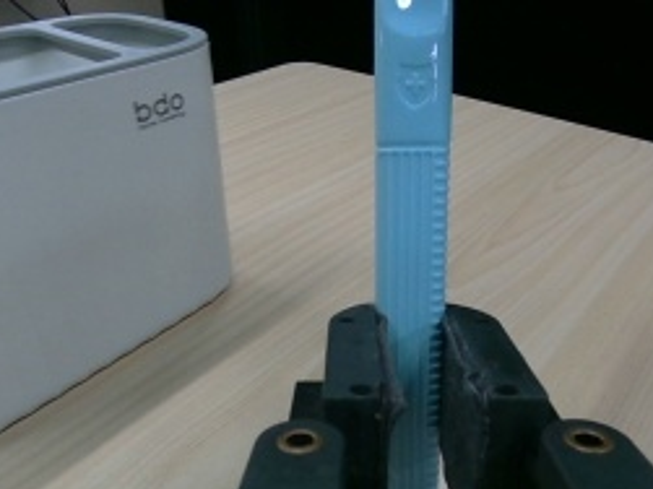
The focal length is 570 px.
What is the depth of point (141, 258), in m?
0.219
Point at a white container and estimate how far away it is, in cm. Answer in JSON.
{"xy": [22, 245], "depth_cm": 17.9}
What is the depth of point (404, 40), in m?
0.079
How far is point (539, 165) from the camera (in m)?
0.401
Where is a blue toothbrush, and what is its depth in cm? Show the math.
Location: (414, 167)
Endpoints: (378, 288), (443, 288)
Size in pixels = 443 - 378 = 65 px
Actual size ≈ 1.0 cm
Depth = focal length · actual size / size in pixels = 570 · 1.0 / 65 = 8.8 cm
